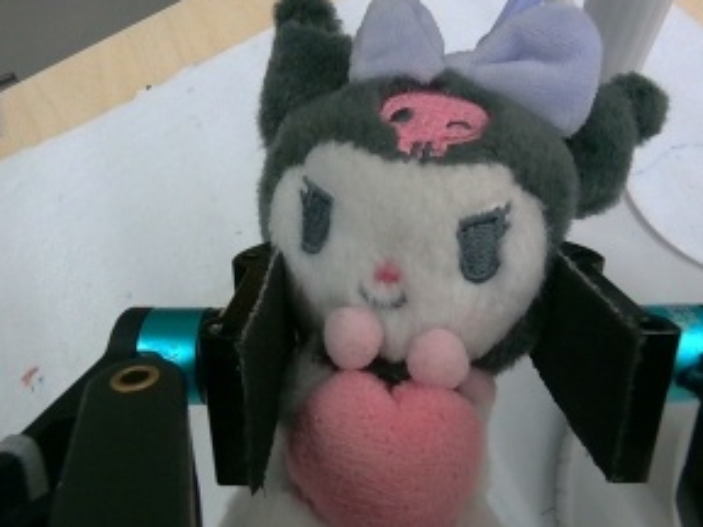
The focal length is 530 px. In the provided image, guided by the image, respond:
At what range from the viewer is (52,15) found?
4.337 feet

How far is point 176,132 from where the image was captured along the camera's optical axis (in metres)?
0.284

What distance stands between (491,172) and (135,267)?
21.5 cm

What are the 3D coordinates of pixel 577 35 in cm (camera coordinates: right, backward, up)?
(3.7, -8.5, 3.7)

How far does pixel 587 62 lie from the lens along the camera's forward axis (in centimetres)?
8.6

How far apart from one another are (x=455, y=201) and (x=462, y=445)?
0.036 metres

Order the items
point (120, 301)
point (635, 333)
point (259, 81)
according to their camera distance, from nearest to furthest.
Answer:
1. point (635, 333)
2. point (120, 301)
3. point (259, 81)

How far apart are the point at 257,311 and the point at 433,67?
50 millimetres

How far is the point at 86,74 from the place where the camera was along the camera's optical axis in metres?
0.338

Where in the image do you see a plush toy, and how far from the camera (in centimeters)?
(413, 272), 8.0 centimeters

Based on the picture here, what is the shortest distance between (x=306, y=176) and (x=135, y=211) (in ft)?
0.685

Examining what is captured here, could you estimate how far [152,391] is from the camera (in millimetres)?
64

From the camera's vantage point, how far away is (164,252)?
0.834 feet

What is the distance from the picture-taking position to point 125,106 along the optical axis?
298mm

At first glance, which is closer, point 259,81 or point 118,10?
point 259,81

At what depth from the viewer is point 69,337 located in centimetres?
24.3

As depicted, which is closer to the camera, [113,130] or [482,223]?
[482,223]

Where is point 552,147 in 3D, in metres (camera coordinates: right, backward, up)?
(0.032, -0.084, 0.018)
